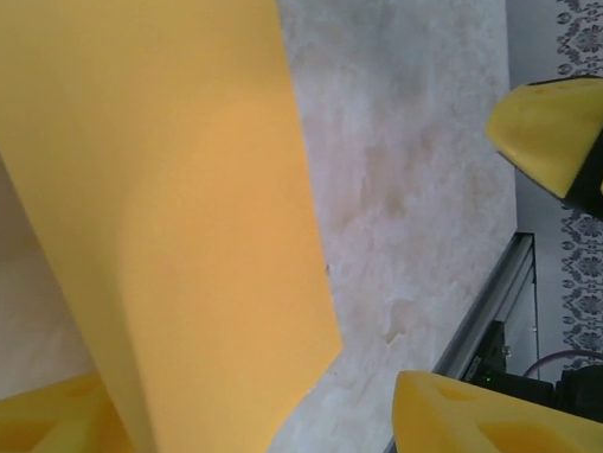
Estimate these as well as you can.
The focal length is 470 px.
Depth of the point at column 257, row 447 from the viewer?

20.3 cm

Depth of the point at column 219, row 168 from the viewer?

17.8 cm

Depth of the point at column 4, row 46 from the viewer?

11.2 cm

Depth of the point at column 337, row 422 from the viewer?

26.1 cm

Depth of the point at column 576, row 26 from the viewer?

58.0 cm

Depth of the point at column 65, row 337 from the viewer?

13.2 cm

